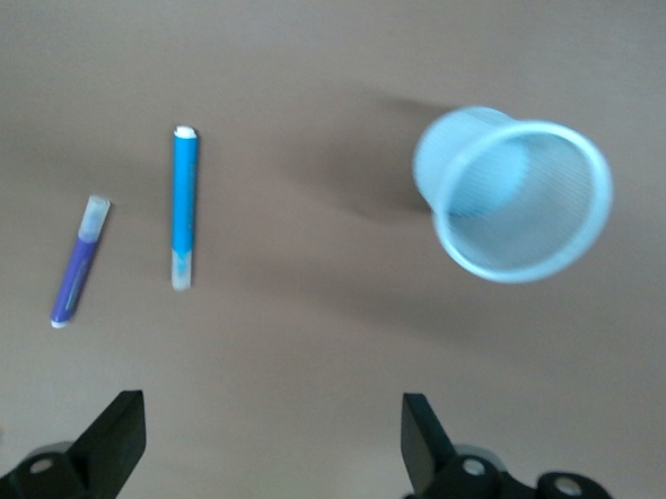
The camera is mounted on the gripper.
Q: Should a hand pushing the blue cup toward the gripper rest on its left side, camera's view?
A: No.
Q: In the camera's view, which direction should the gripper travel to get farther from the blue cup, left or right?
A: Left.
